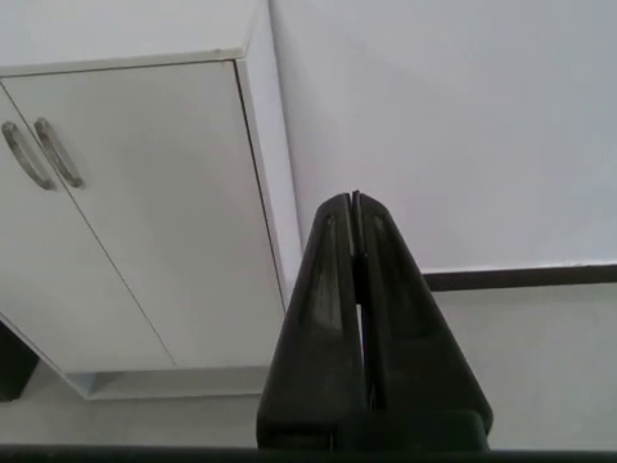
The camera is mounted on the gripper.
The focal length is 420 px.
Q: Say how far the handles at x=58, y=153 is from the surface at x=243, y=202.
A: 267 mm
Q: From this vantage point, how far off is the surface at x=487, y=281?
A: 1179 mm
